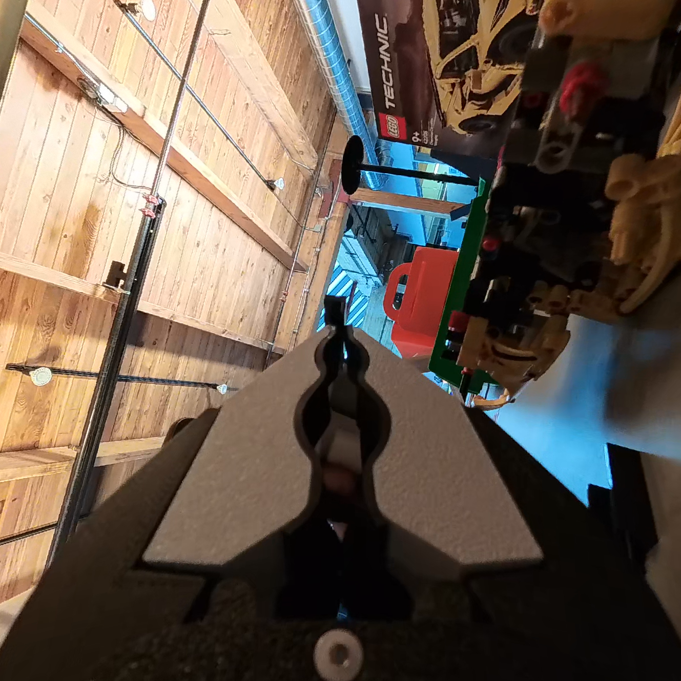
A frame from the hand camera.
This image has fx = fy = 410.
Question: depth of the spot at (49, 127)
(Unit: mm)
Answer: Approx. 2663 millimeters.

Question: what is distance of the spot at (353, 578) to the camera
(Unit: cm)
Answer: Approx. 19.4 centimeters.

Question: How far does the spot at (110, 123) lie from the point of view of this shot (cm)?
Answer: Approx. 305.3 centimeters.

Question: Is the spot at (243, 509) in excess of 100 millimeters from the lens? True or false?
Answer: False.

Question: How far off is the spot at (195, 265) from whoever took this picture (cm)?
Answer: Approx. 419.8 centimeters.

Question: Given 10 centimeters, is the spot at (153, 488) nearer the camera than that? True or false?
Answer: True.

